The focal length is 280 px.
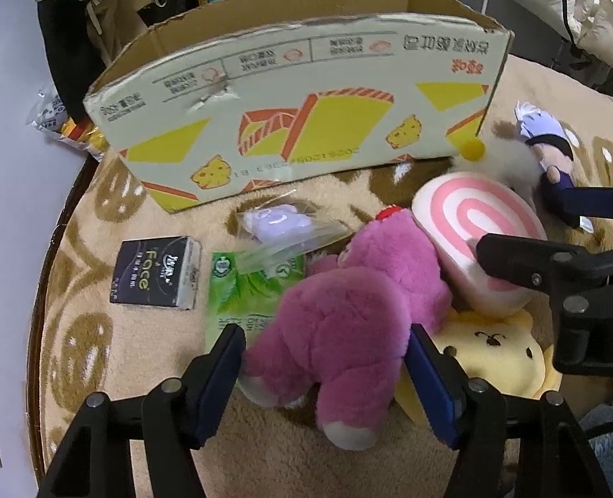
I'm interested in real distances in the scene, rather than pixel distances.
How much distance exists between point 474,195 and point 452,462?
15.2cm

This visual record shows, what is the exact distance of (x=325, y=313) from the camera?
0.320 ft

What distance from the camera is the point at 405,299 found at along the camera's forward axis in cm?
10.8

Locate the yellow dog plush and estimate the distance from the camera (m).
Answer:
[493,356], 0.103 m

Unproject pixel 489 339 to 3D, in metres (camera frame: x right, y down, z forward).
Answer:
(0.088, 0.044, 0.111)

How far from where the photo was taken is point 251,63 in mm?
108

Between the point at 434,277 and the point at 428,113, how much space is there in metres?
0.102

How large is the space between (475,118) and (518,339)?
0.471ft

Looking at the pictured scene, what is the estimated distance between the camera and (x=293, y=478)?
118mm

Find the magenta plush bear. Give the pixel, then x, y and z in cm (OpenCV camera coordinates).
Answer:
(355, 314), at (1.7, 2.3, 9.6)

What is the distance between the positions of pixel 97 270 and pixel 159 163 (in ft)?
0.439

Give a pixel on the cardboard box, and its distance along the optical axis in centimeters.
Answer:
[309, 108], 13.8 centimeters

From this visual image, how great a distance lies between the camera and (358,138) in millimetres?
163

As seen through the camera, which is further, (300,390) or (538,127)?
(538,127)

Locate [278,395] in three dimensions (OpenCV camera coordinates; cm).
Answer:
(-1.1, 5.4, 9.4)

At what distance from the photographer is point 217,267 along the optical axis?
0.147m

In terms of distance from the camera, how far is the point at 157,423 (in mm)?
55

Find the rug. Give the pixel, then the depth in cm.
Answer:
(282,475), 12.0 cm

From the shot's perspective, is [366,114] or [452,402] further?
[366,114]

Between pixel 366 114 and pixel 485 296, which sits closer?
pixel 485 296

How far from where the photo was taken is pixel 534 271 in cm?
7.3
